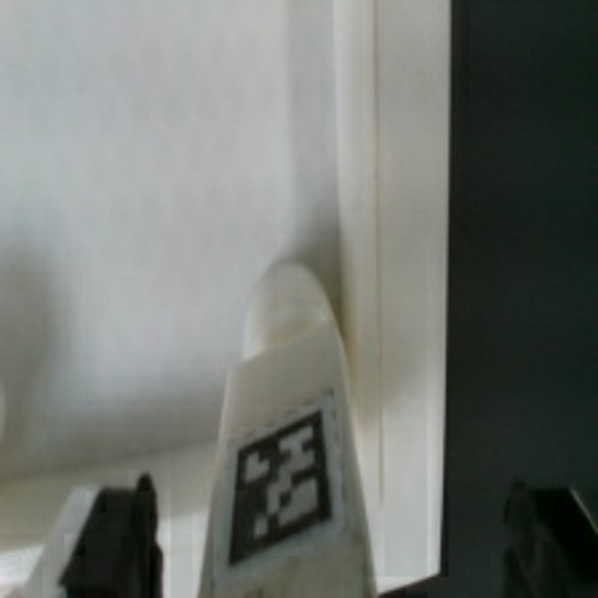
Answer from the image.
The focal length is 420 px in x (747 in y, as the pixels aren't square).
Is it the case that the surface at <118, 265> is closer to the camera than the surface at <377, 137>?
no
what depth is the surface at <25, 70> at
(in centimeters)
12.9 cm
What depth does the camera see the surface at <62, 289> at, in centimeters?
14.1 cm
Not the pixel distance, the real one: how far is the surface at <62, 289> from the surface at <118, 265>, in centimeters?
1.9 cm
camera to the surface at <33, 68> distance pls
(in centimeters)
12.9 cm
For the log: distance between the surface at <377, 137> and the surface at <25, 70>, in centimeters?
10.7 cm
